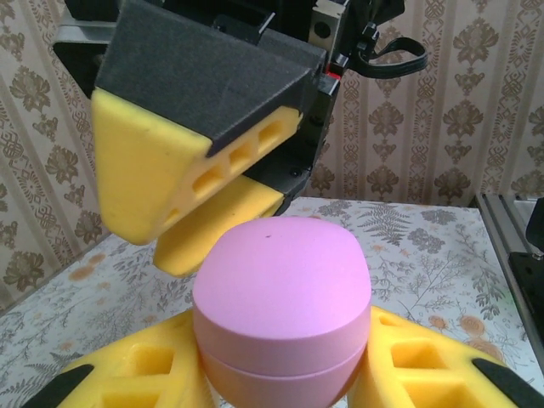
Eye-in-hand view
The z-distance from the camera to the point at <70, 168> is 63 centimeters.
The point at <218, 50> is at a depth of 9 centimeters.
The camera sees the point at <518, 22> at a depth of 54 centimeters.
The point at <381, 105> is at a depth of 66 centimeters.
Between the point at <312, 121> and the point at <19, 121>, the greater distance from the camera belongs to the point at <19, 121>.
The point at <321, 135> appears at a camera distance of 14 centimeters.
The Euclidean distance from the point at <218, 50> to the point at <518, 22> measures 66 centimeters.
